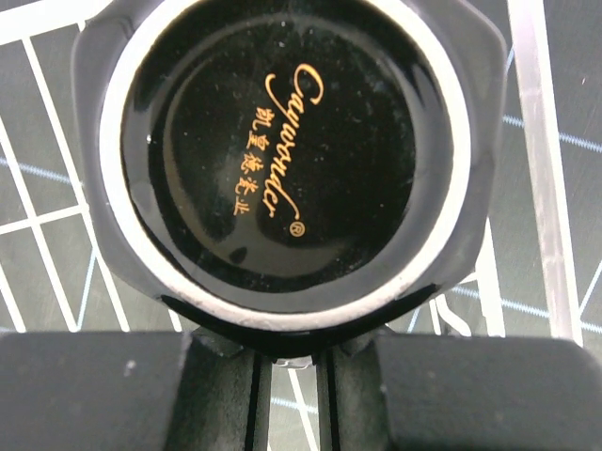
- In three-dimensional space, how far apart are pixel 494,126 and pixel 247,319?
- 0.060 m
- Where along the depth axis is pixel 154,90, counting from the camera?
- 0.069 m
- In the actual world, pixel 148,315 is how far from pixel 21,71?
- 0.159 m
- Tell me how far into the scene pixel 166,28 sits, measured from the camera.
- 0.065 m
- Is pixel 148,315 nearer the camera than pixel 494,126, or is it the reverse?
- pixel 494,126
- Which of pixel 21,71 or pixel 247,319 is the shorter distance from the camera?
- pixel 247,319
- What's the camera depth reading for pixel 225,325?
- 0.073 m
